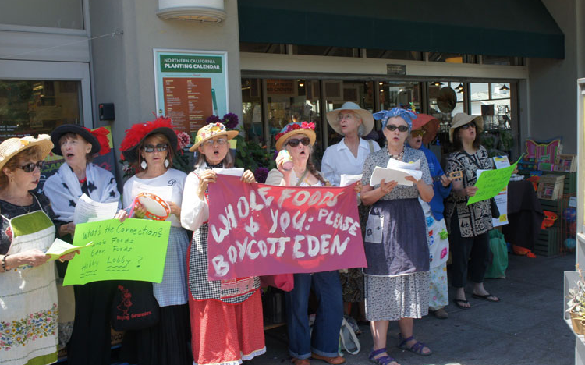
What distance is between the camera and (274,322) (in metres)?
4.87

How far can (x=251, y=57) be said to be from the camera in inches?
267

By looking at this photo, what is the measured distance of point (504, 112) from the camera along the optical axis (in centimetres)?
977

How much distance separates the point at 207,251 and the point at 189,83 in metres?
2.00

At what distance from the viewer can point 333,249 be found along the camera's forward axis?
4.33 meters

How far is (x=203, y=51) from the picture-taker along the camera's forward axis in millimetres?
5373

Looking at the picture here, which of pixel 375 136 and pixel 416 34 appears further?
pixel 416 34

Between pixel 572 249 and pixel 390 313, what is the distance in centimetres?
475

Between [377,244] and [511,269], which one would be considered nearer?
[377,244]

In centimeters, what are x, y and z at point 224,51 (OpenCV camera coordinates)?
(-65, -125, 548)

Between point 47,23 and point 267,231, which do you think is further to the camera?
point 47,23

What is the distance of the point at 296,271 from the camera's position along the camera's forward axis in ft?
13.8

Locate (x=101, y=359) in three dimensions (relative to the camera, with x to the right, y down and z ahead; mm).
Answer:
(-1365, 1270, 4092)

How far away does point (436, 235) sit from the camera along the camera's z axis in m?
5.43

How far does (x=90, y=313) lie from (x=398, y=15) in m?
5.02

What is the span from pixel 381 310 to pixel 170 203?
1.84 meters

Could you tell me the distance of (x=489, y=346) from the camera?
4932 millimetres

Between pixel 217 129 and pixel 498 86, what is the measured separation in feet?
22.9

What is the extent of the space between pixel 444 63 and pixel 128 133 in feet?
19.5

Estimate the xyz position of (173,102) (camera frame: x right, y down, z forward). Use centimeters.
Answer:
(-109, -73, 522)

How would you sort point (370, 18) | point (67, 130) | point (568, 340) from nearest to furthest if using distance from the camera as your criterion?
point (67, 130) < point (568, 340) < point (370, 18)

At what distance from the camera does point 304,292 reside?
4471 mm

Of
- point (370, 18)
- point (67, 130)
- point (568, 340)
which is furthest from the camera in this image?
point (370, 18)
